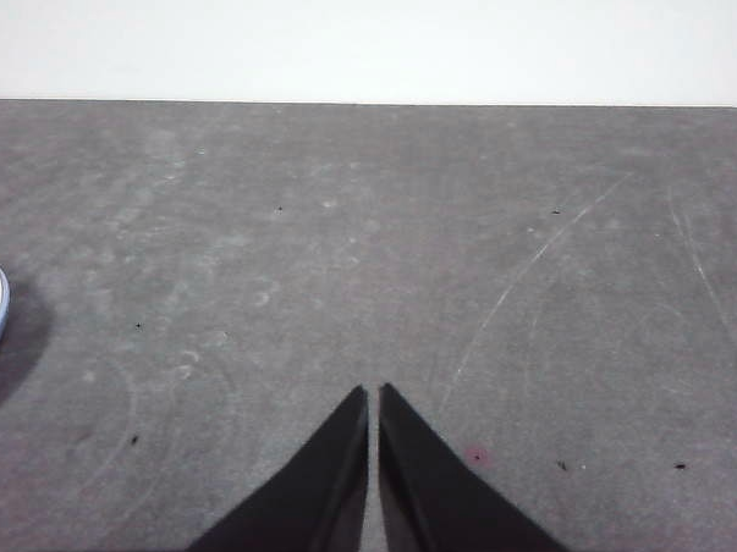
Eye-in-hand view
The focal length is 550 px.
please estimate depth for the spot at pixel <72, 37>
The depth is 663 mm.

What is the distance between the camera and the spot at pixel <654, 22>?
Roughly 636 mm.

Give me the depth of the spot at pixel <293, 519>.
73 mm from the camera.

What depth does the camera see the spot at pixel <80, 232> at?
Looks like 424 mm.

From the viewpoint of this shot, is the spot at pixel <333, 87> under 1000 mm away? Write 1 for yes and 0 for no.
1

